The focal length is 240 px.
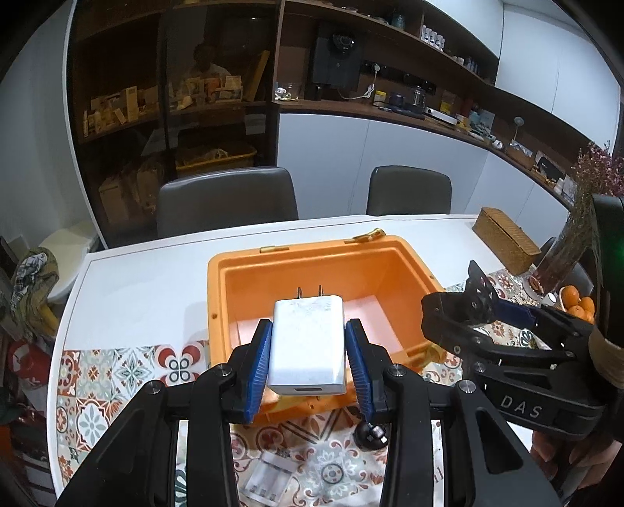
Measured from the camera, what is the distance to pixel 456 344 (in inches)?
4.32

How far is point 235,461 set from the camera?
0.742 ft

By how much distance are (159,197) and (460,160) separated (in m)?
1.598

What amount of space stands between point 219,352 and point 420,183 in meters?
0.757

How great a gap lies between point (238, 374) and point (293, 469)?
0.847 feet

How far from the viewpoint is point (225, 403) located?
6.5 cm

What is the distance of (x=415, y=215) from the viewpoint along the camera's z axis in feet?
2.381

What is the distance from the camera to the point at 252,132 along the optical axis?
1.221 m

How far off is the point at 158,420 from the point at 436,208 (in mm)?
905

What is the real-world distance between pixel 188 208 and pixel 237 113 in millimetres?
1054

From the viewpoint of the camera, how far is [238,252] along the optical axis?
0.302 metres

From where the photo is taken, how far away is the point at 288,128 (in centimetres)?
77.3

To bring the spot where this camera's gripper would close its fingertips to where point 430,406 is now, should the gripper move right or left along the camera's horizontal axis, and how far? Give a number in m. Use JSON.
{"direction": "right", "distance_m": 0.040}

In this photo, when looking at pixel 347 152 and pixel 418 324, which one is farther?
pixel 347 152

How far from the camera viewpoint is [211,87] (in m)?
0.750

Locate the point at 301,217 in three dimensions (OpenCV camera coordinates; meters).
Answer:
(-0.036, -0.215, 1.070)

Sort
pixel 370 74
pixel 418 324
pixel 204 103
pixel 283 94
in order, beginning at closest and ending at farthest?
pixel 418 324
pixel 204 103
pixel 283 94
pixel 370 74

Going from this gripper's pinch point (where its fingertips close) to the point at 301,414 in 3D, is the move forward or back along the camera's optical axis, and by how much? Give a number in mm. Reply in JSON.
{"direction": "forward", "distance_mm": 149}

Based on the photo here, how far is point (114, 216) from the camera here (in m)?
0.845

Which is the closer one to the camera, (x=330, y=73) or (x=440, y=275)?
(x=440, y=275)

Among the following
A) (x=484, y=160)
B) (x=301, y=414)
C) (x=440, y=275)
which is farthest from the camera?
(x=484, y=160)

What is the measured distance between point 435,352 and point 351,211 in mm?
1016

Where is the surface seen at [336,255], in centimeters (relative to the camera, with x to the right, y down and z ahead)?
(3.9, -1.4, 33.8)

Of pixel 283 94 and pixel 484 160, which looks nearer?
pixel 283 94

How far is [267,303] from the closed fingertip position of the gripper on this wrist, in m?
0.242

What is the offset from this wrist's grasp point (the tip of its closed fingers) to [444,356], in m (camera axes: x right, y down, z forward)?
(0.152, 0.067, 0.094)

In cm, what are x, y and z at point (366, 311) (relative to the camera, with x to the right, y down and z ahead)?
(10.2, 8.2, 41.5)
